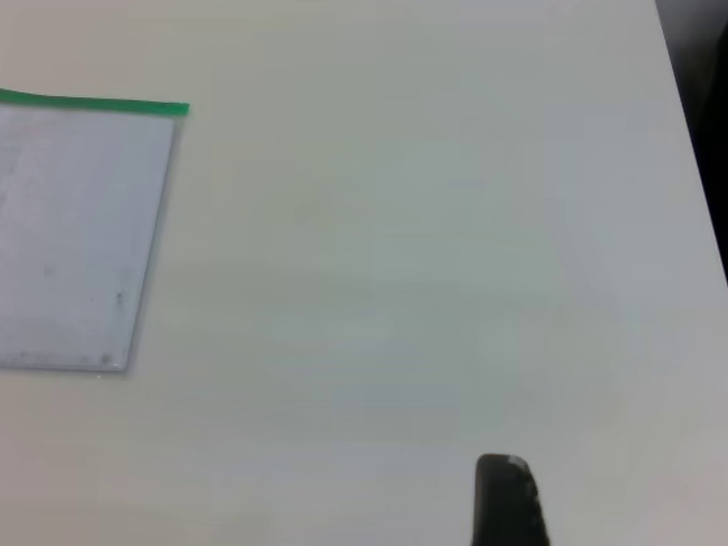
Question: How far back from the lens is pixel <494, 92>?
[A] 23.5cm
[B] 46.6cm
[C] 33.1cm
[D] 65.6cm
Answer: [D] 65.6cm

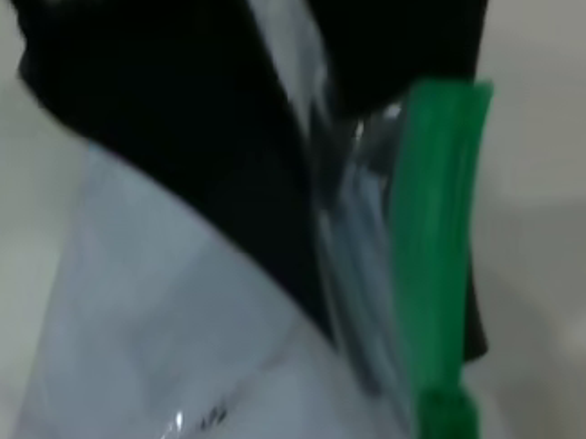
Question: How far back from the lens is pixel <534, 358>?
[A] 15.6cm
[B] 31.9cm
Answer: [B] 31.9cm

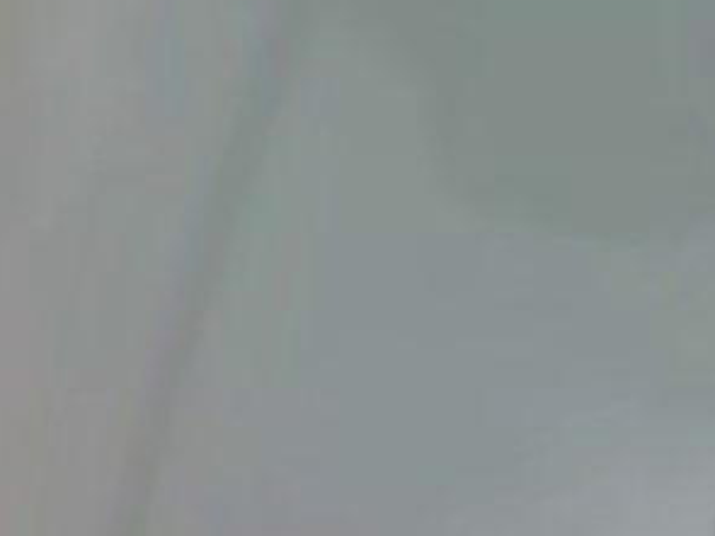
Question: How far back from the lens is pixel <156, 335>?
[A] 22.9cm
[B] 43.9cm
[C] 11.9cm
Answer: [A] 22.9cm

